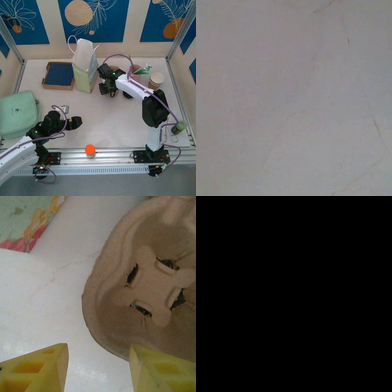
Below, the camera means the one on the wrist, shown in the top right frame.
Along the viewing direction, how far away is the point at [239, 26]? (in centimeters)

~23.6 centimeters.

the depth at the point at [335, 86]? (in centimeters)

~29.6 centimeters.

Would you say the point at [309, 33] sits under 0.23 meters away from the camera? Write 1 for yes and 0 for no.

0

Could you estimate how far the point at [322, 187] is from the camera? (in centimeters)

~26.8 centimeters.

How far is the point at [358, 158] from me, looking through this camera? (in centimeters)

~30.2 centimeters.

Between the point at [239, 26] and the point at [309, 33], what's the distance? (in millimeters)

~67 millimeters.

